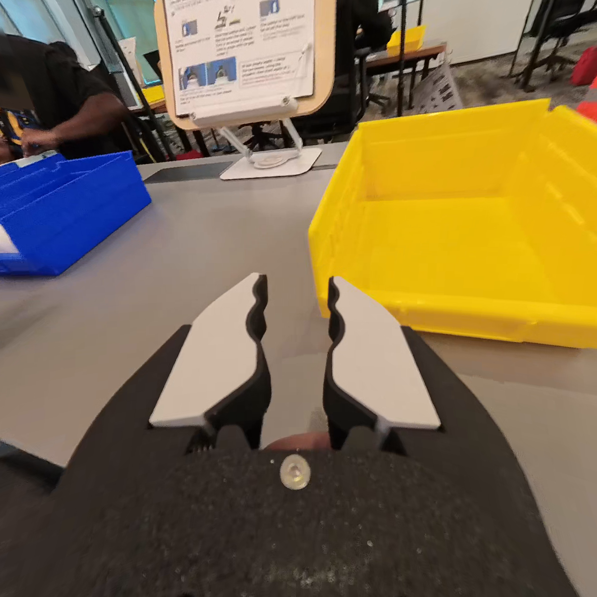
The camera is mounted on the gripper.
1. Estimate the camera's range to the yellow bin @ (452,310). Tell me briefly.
The depth is 17.2cm.
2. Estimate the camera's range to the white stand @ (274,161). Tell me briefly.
The depth is 59.9cm.
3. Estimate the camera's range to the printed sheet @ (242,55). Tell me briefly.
The depth is 44.4cm.
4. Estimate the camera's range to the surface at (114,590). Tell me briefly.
The depth is 3.6cm.
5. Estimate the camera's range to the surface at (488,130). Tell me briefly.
The depth is 31.2cm.
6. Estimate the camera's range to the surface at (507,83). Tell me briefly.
The depth is 332.0cm.
